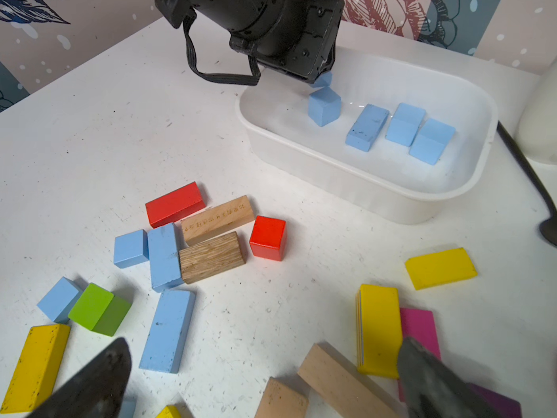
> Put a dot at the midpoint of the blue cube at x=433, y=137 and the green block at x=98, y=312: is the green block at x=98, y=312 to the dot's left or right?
left
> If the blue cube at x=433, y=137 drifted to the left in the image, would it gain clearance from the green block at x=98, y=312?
no
